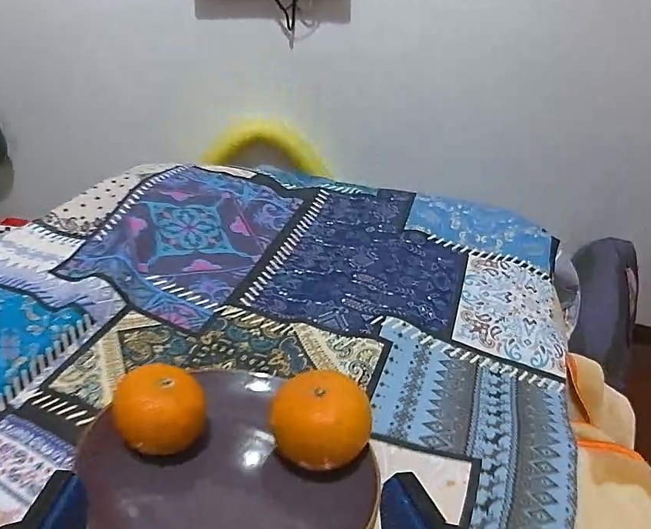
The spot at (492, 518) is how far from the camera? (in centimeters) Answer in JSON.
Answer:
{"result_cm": 27.1}
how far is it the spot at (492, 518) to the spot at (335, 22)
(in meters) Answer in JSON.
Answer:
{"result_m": 1.223}
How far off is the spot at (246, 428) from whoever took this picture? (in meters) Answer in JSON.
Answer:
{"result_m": 0.319}
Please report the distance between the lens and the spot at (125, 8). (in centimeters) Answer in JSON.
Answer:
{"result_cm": 116.7}
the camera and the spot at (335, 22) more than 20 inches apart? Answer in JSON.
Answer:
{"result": true}
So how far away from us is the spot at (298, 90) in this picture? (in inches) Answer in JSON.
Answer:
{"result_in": 50.3}
